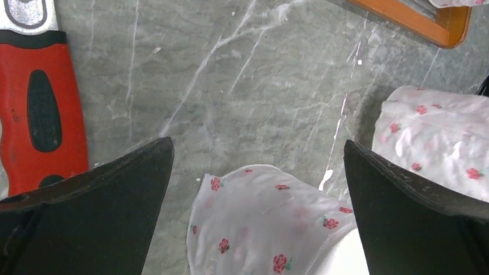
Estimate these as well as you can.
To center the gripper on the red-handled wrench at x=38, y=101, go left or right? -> Left
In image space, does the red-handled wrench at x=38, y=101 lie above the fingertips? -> Yes
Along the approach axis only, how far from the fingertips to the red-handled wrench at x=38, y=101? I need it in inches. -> Approximately 0.5 inches
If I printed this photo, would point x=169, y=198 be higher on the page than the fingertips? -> No
